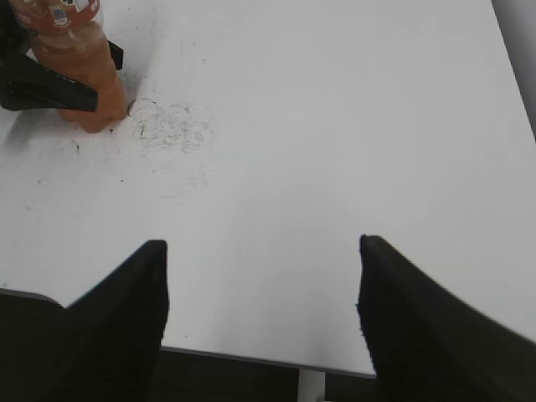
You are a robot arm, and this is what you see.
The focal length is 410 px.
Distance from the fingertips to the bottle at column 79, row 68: twenty-seven centimetres.
